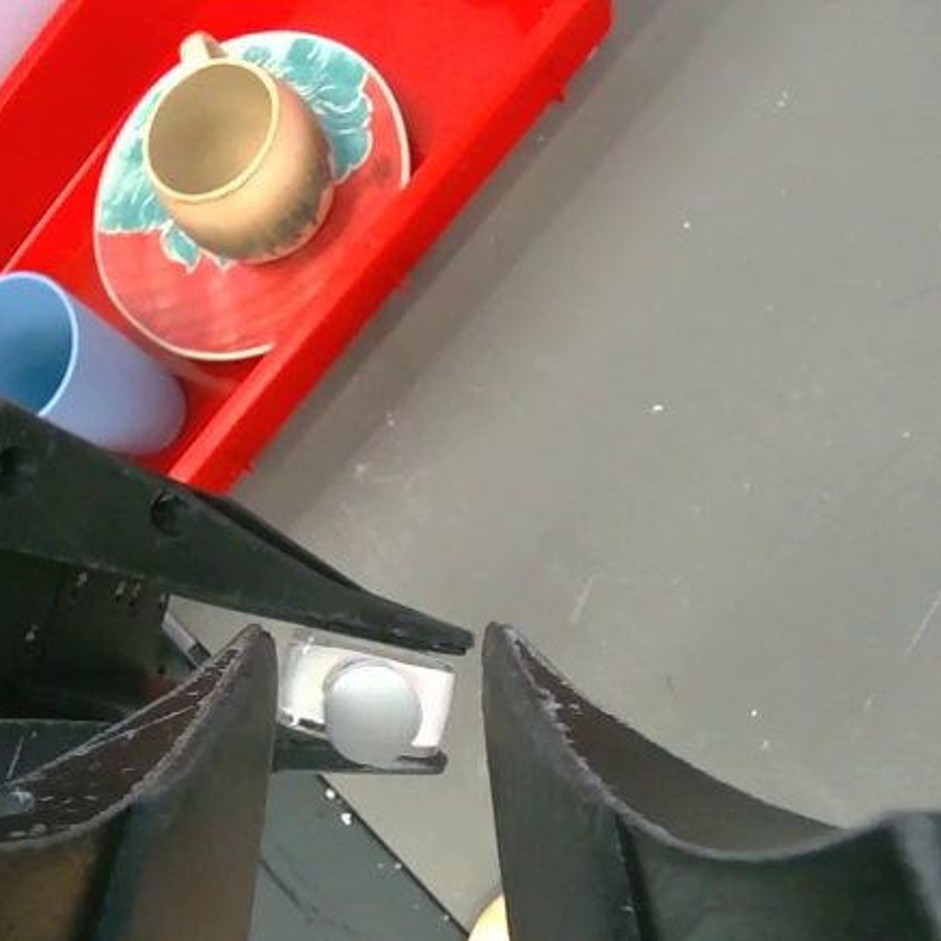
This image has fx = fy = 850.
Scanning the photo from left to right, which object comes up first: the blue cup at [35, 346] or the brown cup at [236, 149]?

The blue cup

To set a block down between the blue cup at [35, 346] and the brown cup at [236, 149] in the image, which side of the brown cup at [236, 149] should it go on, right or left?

Left

